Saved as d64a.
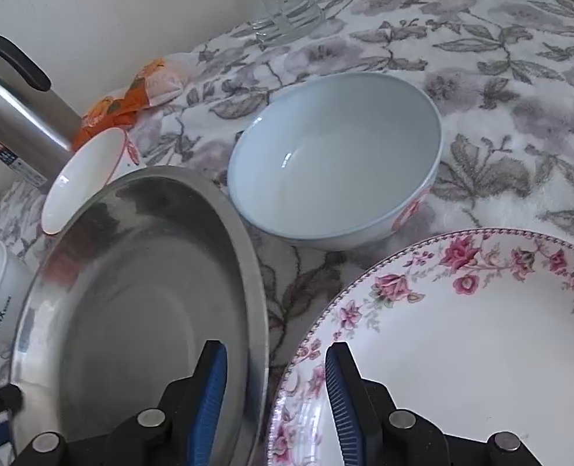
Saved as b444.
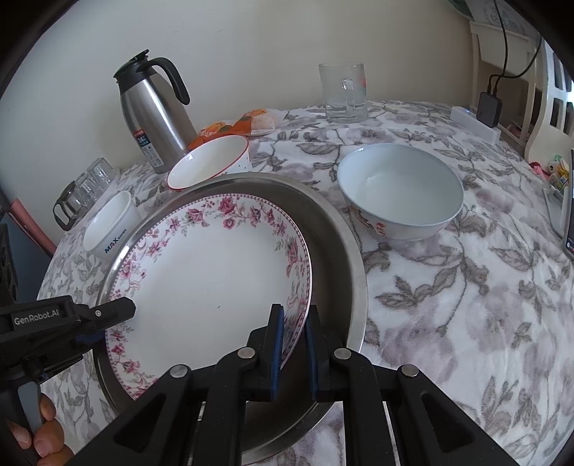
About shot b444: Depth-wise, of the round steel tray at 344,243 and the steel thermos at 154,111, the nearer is the round steel tray.
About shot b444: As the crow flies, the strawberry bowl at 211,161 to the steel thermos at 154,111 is 20.0 cm.
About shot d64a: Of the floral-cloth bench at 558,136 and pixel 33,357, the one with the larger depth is pixel 33,357.
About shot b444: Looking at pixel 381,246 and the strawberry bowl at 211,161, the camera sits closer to pixel 381,246.
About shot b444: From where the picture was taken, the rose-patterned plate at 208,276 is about 17.4 cm away.
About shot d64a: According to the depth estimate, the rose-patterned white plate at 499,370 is 13.2 cm from the camera.
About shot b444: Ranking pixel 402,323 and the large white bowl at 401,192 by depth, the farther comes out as the large white bowl at 401,192.
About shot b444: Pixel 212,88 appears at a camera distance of 40.4 cm.
